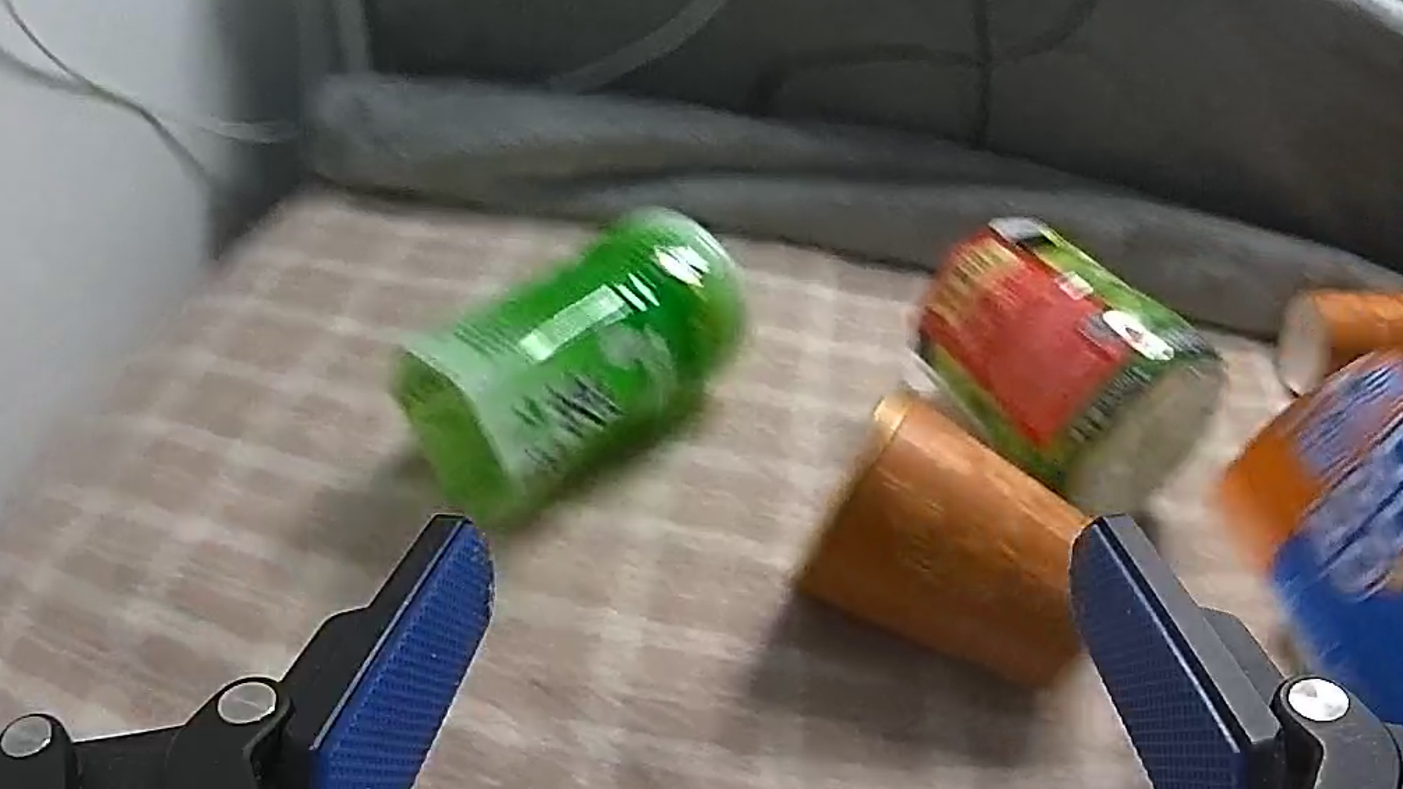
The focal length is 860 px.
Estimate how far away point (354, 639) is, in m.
0.083
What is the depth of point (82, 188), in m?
0.280
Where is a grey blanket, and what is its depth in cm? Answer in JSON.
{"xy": [865, 194], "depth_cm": 41.6}
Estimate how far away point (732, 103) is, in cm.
43.8
